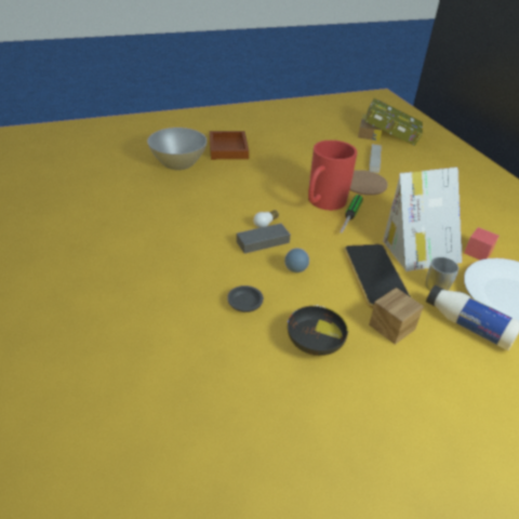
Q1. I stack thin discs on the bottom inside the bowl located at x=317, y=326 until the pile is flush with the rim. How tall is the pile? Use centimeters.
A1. 2.0

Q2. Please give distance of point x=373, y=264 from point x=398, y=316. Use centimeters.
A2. 16.3

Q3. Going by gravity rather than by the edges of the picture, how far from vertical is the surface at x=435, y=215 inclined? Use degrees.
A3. 32

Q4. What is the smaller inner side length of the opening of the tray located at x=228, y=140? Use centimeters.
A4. 6.8

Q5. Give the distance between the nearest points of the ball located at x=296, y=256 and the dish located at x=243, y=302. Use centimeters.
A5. 6.9

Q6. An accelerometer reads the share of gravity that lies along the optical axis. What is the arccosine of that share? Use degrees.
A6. 51

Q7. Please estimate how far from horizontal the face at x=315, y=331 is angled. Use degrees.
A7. 0

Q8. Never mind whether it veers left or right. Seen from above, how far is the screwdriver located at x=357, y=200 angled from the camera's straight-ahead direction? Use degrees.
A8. 20

